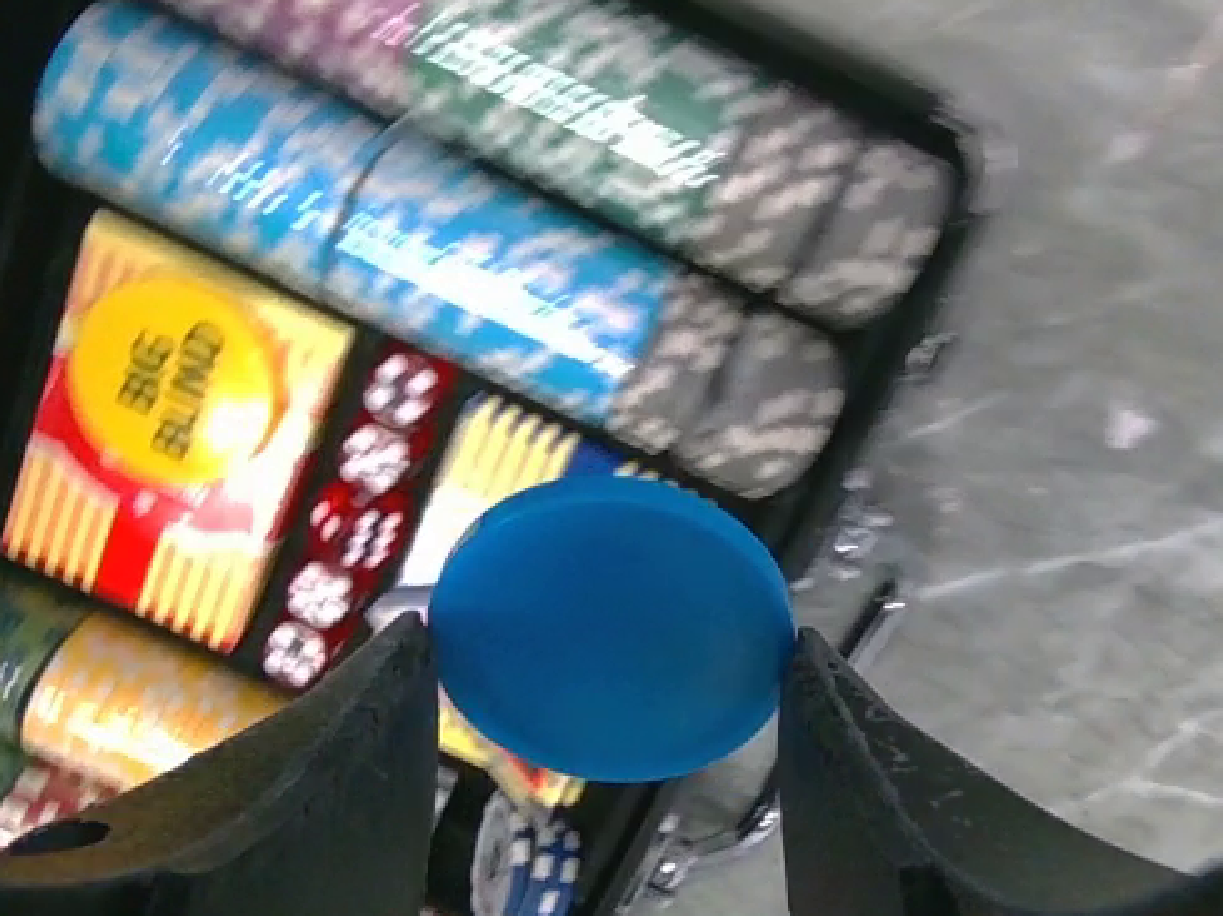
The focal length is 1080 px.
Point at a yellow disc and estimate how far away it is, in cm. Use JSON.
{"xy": [171, 364], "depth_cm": 25.5}
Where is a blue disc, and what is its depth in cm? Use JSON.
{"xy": [611, 614], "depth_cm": 14.3}
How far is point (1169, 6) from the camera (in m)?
0.247
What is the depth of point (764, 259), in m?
0.227
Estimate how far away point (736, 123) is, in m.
0.217
